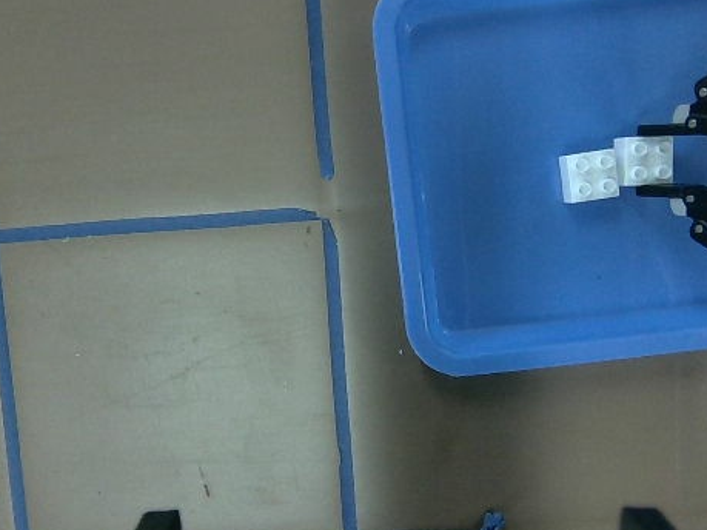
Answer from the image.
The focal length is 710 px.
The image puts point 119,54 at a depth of 49 centimeters.
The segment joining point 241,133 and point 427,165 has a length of 13 centimeters.
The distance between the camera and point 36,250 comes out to 50 centimeters.
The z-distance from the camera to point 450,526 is 52 centimeters.
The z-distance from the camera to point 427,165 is 49 centimeters.
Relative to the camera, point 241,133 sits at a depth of 50 centimeters.
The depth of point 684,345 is 48 centimeters.
